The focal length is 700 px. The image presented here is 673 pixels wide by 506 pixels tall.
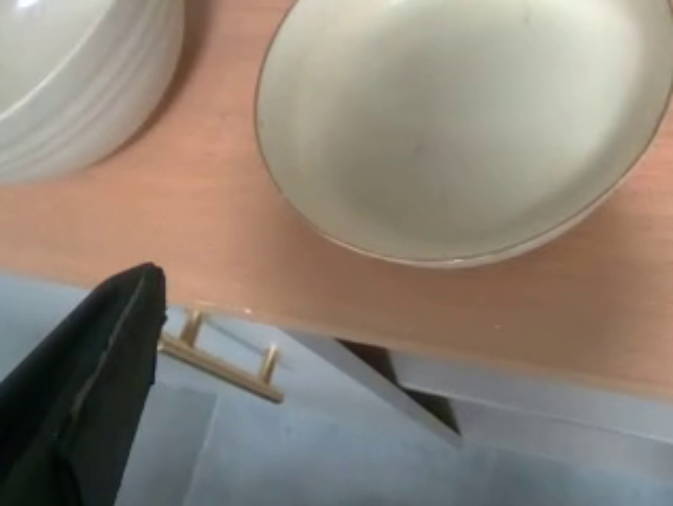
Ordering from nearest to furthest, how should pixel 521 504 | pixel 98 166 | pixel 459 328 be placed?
1. pixel 459 328
2. pixel 98 166
3. pixel 521 504

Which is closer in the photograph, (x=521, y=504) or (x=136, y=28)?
(x=136, y=28)

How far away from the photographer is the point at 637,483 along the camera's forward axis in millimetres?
832

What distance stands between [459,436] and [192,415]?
39.9 centimetres

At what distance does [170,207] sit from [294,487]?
788 mm

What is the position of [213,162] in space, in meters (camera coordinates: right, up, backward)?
(-0.050, 0.037, -0.297)

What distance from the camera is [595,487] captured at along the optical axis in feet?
2.789

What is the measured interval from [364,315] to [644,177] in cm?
10.8

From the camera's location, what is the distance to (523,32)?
26.9 cm

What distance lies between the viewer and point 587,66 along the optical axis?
0.251 m

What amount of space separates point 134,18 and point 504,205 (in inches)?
5.77

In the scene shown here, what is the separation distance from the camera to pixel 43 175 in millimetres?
284

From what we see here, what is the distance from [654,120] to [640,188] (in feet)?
0.082

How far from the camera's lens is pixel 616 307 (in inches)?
8.60

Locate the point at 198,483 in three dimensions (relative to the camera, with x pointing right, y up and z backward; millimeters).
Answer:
(-206, -349, -1049)

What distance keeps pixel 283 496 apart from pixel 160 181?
2.606ft

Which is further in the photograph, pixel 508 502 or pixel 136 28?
pixel 508 502

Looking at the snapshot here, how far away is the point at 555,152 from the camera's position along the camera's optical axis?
250 millimetres

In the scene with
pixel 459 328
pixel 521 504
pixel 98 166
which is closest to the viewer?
pixel 459 328

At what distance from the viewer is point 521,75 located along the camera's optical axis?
26.4 cm

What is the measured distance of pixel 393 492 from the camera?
94.1 cm

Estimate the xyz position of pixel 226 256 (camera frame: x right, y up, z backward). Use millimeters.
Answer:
(-42, -2, -274)

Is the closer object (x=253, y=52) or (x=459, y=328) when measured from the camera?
(x=459, y=328)
